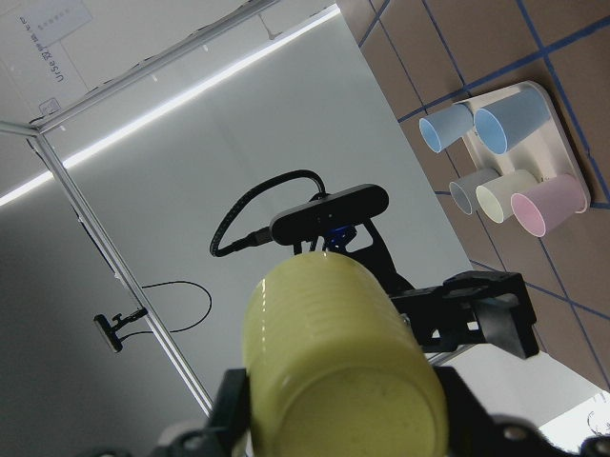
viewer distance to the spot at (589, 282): 0.79 m
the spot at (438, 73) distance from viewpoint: 0.90 m
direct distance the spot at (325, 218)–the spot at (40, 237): 2.35 m
